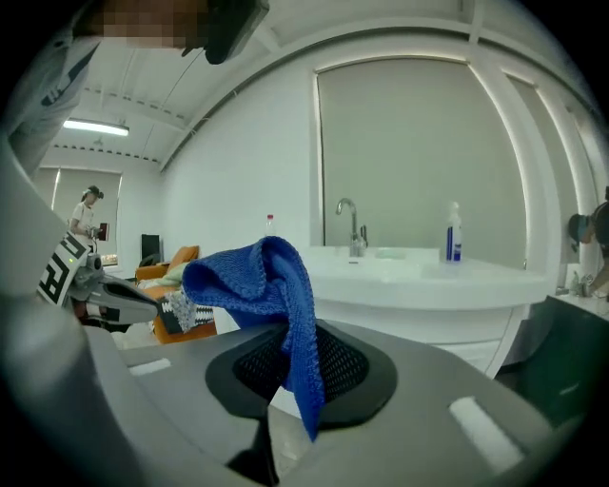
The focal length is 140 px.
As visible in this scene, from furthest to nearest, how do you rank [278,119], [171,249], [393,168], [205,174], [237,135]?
1. [171,249]
2. [205,174]
3. [237,135]
4. [278,119]
5. [393,168]

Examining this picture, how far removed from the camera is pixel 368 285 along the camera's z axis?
22.9cm

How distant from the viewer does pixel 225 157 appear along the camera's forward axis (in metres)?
1.25

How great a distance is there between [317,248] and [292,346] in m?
0.70

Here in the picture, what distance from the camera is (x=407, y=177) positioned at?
2.308ft

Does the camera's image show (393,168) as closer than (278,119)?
Yes

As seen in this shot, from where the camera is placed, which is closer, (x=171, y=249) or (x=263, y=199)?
(x=263, y=199)

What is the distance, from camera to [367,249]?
0.64m

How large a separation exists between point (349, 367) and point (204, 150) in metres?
2.37

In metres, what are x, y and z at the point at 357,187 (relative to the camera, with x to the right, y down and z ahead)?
(0.337, -0.373, 0.849)

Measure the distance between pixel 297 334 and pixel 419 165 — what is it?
1054mm

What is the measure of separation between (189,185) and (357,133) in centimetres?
214.9

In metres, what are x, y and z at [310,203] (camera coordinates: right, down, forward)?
(0.038, -0.262, 0.849)

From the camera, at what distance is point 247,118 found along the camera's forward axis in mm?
1113

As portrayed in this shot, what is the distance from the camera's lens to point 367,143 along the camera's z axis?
0.79m

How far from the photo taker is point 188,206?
161.8cm

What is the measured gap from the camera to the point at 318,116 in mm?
903
